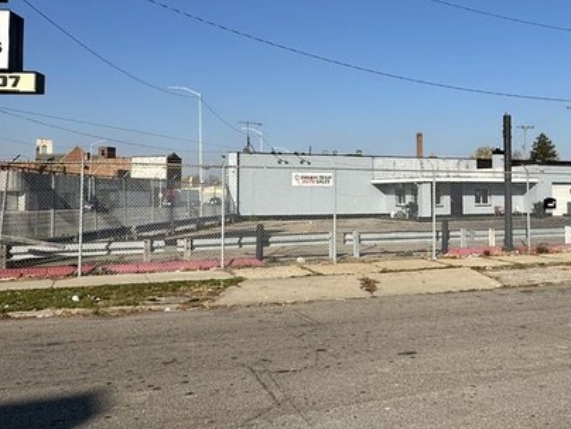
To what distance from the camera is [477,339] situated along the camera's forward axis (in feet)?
28.7

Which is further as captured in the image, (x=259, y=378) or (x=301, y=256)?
(x=301, y=256)

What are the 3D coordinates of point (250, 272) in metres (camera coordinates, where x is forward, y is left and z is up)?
(15.76, 0.70, -1.21)

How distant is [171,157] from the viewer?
210 ft

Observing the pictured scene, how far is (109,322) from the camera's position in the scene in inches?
427

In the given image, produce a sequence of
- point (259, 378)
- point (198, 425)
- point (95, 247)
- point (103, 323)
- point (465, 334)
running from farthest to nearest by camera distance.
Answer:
point (95, 247)
point (103, 323)
point (465, 334)
point (259, 378)
point (198, 425)

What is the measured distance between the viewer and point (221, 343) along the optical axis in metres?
8.92

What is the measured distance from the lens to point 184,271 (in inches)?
641

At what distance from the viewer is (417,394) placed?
6.42 metres

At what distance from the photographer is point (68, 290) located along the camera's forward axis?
1356 centimetres

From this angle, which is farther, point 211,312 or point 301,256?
point 301,256

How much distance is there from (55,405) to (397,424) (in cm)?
287

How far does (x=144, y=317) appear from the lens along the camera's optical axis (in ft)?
36.5

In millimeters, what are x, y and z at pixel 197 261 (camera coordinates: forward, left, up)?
(17304, 1994, -1054)

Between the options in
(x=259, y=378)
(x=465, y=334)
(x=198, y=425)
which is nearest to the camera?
(x=198, y=425)

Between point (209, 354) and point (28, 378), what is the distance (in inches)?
71.3

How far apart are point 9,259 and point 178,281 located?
4.43m

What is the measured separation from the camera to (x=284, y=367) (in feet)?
24.8

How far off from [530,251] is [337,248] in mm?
5257

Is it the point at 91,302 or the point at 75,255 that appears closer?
the point at 91,302

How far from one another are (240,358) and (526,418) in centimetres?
332

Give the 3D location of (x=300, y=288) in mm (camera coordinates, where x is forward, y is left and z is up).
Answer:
(13677, -299, -1346)

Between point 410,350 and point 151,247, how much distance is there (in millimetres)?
10038
